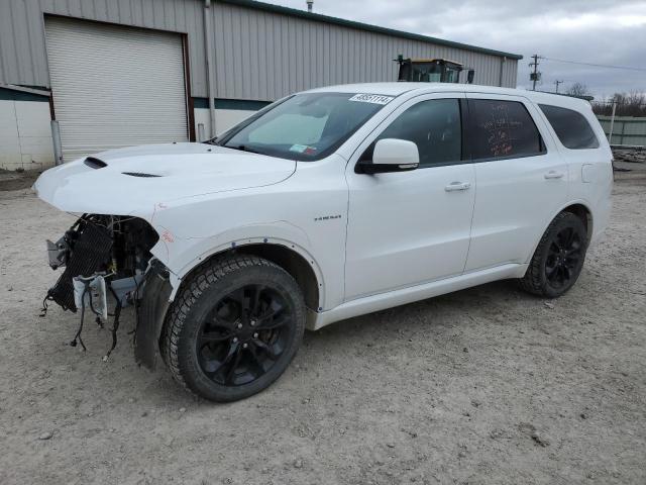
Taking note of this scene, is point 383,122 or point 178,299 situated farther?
point 383,122

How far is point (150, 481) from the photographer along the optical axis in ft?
7.76

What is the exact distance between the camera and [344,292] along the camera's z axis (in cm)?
332

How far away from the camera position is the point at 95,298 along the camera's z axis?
2805 millimetres

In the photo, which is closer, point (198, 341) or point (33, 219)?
point (198, 341)

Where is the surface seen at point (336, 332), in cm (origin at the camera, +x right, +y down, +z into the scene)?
(10, 68, 396)

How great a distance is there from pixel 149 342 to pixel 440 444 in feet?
5.20

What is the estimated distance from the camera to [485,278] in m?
4.19

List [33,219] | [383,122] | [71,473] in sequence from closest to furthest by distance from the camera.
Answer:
[71,473]
[383,122]
[33,219]

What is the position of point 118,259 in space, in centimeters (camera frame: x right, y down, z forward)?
(-123, 10, 319)

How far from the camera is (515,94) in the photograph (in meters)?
4.38

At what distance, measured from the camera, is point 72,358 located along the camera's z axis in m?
3.46

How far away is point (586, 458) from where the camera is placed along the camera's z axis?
103 inches

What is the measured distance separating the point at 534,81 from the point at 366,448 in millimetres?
53348

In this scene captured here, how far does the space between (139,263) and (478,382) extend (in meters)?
2.20

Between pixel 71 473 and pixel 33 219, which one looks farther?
pixel 33 219

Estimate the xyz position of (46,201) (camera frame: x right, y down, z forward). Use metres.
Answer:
(-1.52, -0.23, 2.91)

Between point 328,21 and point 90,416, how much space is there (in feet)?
56.3

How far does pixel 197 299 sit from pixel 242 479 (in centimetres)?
89

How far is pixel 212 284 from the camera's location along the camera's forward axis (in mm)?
2752

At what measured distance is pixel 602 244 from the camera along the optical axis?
7000 mm

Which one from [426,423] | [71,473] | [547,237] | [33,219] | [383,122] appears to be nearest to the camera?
[71,473]

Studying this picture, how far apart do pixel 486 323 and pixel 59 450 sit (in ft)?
10.2
